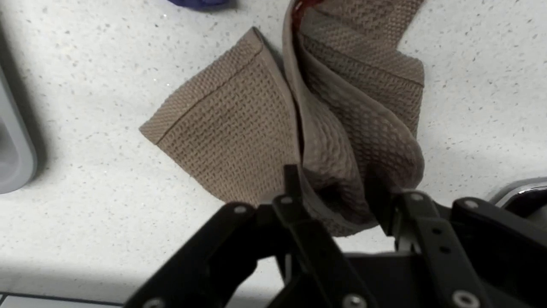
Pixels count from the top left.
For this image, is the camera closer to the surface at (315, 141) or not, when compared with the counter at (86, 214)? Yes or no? yes
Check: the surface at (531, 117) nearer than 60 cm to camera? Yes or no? yes
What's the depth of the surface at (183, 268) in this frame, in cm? Its depth is about 8.8 cm.
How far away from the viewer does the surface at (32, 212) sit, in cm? The surface at (32, 212) sits about 31.3 cm away.
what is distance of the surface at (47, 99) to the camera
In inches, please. 9.3 in, roughly.
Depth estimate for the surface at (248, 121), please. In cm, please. 21.9 cm or so.
